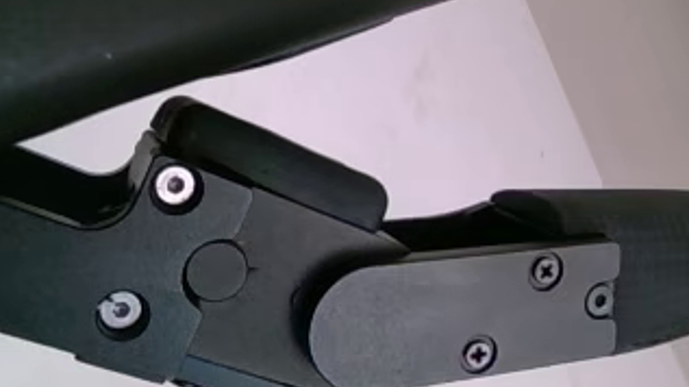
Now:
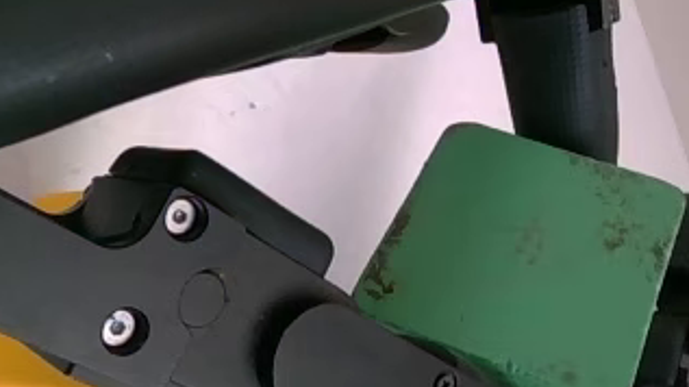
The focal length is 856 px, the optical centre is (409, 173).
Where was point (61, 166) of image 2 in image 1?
out of view
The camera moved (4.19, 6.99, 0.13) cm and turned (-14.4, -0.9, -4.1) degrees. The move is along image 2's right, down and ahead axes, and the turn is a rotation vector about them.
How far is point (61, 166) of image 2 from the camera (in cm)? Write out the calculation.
Match in image 1: out of view, so can't triangulate
Estimated depth ≈ 27.4 cm
